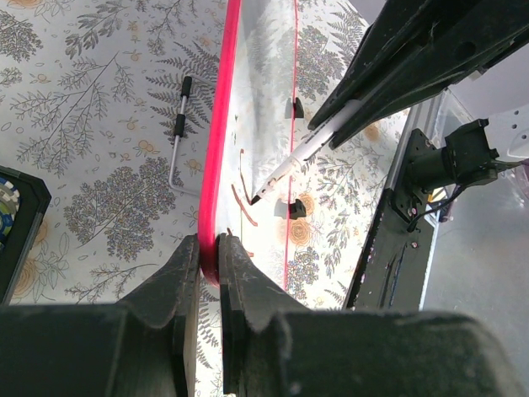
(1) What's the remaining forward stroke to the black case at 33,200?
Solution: roughly 3.7 inches
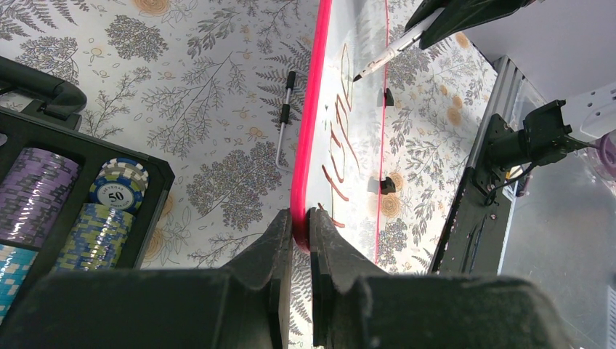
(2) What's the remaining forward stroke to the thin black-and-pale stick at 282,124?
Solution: roughly 9.3 inches
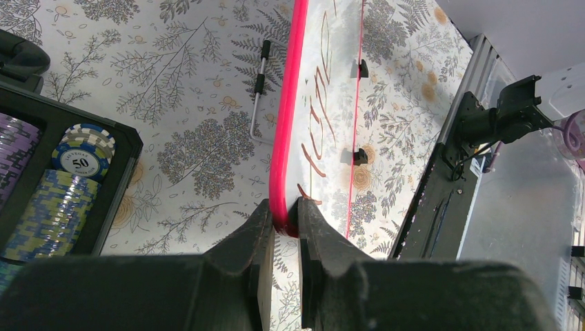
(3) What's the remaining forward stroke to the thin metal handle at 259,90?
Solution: roughly 9.7 inches
